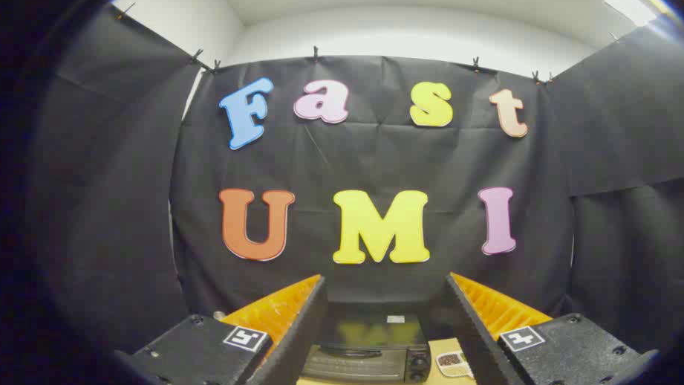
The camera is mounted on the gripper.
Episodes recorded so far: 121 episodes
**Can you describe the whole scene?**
Two gripper fingers with orange inner parts and black-and-white markers reach in from the bottom of a wide-angle view. Between them is a black oven-like appliance on a light surface. Behind it hangs a black cloth backdrop with colourful letters reading "Fast UMI".

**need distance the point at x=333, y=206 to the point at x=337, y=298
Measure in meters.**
Roughly 0.380 metres in a straight line.

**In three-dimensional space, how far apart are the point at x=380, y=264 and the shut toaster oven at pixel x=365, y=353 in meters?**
Looks like 0.414 metres.

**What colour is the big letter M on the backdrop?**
Bright yellow

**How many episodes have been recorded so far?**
So far, 121 episodes have been recorded.

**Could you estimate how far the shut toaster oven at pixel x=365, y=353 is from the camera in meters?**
Approximately 0.402 metres.

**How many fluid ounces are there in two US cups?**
16 fluid ounces

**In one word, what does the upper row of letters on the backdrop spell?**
Fast

